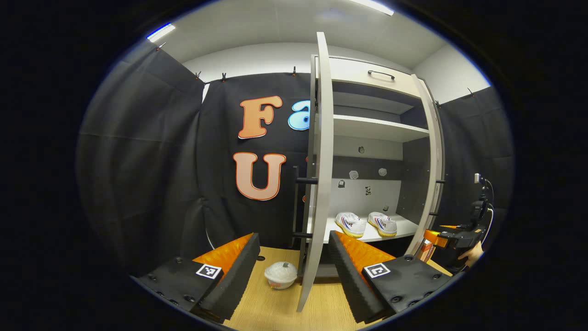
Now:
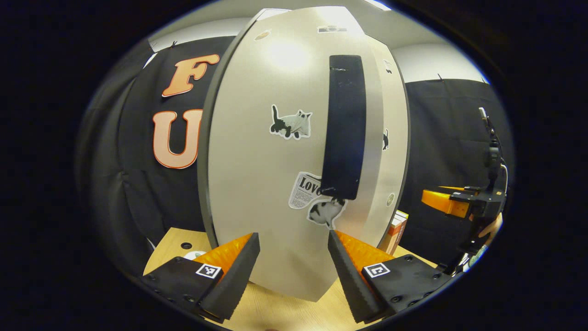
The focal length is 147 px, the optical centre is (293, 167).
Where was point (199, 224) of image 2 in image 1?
[276, 243]
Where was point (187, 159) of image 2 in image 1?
[269, 194]
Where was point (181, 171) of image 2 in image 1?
[262, 202]
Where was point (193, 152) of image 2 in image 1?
[274, 188]
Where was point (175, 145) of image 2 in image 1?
[258, 182]
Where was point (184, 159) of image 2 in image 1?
[266, 193]
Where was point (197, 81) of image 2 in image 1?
[268, 126]
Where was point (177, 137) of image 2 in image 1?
[259, 175]
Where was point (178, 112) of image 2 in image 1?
[257, 154]
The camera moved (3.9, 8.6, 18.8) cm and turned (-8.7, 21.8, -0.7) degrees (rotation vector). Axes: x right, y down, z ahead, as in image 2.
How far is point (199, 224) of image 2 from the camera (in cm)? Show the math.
In image 1: (276, 243)
Lens distortion: too large to triangulate
Depth by eye ≈ 59.6 cm
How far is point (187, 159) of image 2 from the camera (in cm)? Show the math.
In image 1: (269, 194)
Lens distortion: too large to triangulate
Depth by eye ≈ 53.0 cm
